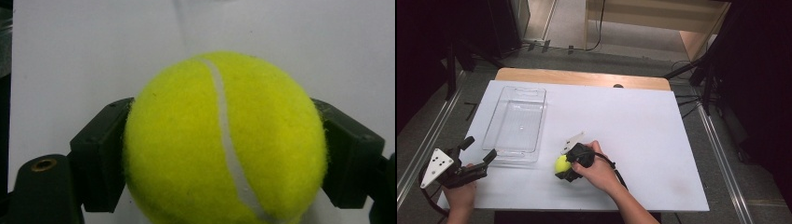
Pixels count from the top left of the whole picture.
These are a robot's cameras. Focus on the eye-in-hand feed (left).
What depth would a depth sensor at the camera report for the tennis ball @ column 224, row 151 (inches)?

2.4 inches.

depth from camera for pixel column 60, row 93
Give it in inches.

5.7 inches.

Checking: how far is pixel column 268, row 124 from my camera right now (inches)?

2.5 inches.

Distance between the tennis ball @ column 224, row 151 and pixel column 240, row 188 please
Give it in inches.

0.4 inches.

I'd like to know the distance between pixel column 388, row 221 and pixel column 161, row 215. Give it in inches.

2.5 inches.

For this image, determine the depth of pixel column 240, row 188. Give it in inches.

2.4 inches.

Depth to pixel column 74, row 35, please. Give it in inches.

6.2 inches.

